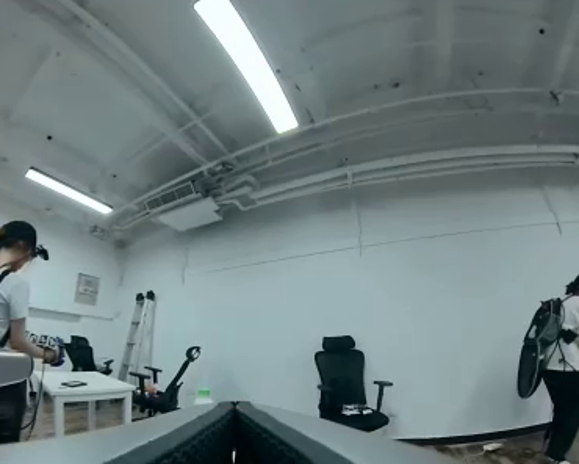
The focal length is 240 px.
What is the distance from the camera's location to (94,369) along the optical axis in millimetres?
2146

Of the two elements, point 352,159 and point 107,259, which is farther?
point 107,259

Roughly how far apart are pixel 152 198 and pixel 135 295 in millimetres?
1933

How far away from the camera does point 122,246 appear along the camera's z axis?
398.0cm

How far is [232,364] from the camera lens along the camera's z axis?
8.381 feet

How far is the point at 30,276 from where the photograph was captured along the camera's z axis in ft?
7.229

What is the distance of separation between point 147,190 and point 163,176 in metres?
0.438

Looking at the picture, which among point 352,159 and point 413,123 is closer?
point 413,123

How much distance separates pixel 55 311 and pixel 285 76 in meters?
4.574

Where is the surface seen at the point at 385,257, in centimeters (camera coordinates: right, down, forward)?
(107.0, 25.7, 261.6)

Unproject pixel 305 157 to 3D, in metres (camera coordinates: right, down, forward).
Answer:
(0.227, -0.970, 3.157)

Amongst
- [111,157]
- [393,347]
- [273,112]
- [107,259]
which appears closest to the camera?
[273,112]

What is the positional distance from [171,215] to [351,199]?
2376 mm

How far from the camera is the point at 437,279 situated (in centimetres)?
235.8

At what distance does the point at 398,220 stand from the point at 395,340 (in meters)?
1.331

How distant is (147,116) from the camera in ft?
7.034

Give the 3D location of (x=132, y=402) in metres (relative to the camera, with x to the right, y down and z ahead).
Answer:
(-1.682, 1.832, 1.769)

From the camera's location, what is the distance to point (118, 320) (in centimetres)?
341.5

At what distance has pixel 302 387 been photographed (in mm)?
2248

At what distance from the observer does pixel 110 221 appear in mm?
3397

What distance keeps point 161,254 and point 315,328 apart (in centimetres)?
285.0

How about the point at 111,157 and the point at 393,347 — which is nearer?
the point at 393,347

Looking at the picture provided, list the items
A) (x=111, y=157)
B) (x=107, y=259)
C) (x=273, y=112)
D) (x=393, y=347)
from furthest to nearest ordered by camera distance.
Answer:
(x=107, y=259), (x=111, y=157), (x=393, y=347), (x=273, y=112)
